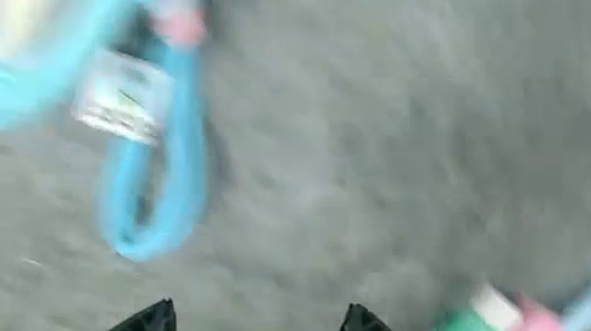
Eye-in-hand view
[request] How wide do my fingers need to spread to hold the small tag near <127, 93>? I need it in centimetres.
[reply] The small tag near <127, 93> is roughly 3.3 cm across.
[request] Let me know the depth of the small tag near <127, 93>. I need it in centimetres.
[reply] The camera is separated from the small tag near <127, 93> by 21.7 cm.
